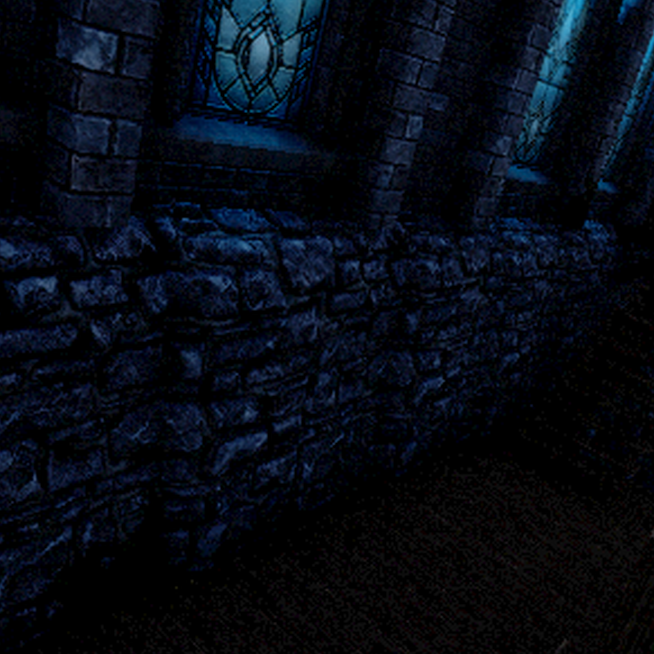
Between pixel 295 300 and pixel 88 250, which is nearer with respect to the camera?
pixel 88 250

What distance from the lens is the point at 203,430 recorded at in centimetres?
603

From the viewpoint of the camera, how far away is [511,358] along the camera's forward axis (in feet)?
32.8

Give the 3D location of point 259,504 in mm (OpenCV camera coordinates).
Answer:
(-583, 1668, 6798)

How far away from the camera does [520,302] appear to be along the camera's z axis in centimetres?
969

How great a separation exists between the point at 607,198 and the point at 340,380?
23.7 feet

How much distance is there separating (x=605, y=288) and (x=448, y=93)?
6351mm

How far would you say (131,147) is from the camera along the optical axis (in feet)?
16.0

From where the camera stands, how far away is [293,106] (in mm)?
6406

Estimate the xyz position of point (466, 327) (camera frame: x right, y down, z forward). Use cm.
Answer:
(178, 1, 883)

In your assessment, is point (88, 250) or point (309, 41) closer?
point (88, 250)

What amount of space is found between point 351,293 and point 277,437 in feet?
5.05

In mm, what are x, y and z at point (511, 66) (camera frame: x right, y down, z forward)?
(2094, -2897, 7941)

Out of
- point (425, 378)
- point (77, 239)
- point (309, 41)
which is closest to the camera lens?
point (77, 239)

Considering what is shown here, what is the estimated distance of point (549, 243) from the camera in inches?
402

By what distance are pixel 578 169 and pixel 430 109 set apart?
3912mm

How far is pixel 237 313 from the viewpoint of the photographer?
19.3 ft

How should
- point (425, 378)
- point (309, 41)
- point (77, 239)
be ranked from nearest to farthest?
point (77, 239)
point (309, 41)
point (425, 378)

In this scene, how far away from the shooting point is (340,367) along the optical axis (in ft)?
24.0

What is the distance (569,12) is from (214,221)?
19.5ft

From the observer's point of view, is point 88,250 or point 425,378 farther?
point 425,378

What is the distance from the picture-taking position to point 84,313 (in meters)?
5.05

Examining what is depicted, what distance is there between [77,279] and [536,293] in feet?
22.5
